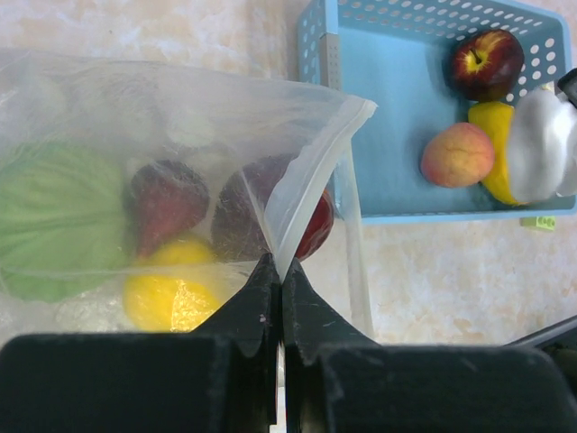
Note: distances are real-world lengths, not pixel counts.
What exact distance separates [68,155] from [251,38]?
0.628 ft

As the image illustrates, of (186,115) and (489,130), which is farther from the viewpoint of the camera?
(489,130)

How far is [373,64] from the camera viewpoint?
0.409 metres

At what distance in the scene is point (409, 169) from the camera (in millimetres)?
421

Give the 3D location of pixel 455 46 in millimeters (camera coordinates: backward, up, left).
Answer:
(-447, 195, -191)

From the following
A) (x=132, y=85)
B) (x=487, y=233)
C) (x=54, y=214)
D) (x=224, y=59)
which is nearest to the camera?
(x=54, y=214)

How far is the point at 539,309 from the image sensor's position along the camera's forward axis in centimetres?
50.3

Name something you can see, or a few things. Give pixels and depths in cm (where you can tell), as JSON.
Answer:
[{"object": "orange-peach fruit", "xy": [456, 155], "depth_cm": 38.2}, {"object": "zipper strip", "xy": [315, 171], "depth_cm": 13.9}, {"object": "clear zip-top bag", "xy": [116, 117]}, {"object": "red apple", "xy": [484, 61], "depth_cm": 39.3}, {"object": "green round fruit", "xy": [40, 221], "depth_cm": 24.8}]

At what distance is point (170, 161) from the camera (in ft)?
0.969

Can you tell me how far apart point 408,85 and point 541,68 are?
5.68 inches

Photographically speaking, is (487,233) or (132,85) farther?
(487,233)

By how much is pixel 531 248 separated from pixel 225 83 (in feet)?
1.418

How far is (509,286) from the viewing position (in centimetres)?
48.2

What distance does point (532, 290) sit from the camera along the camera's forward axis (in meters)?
0.499

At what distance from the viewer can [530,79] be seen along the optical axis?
17.23 inches

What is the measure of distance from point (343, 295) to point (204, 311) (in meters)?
0.177

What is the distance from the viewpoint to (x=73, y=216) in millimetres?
255

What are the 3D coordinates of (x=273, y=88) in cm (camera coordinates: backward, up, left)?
(-33.6, 11.0, 1.3)
